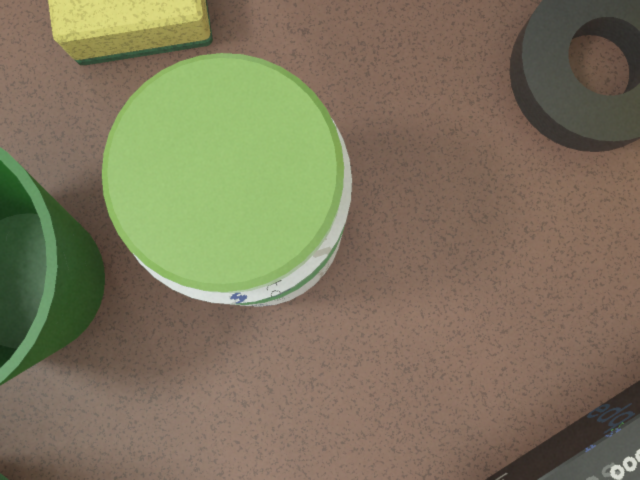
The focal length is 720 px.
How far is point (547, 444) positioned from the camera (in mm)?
282

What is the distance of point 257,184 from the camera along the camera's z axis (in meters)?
0.184

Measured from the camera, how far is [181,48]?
302 mm

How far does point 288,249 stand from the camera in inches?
7.17

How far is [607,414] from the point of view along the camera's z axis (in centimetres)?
27.5

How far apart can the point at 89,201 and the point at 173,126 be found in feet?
0.418

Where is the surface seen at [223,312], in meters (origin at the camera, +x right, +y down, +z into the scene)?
(-0.039, 0.029, 0.293)

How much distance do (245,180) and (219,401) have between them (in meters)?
0.134

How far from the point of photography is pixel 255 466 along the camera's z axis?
0.942 ft

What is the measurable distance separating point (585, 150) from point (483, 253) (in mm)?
60

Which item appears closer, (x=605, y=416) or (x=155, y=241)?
(x=155, y=241)

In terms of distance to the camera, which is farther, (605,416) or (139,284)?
(139,284)

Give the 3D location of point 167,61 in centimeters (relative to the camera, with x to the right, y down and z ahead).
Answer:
(-6.4, -7.5, 30.4)

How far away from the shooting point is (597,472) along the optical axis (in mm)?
254

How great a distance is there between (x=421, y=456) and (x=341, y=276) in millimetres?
78

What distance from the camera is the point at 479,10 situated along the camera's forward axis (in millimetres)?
306

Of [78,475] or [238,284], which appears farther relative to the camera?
[78,475]
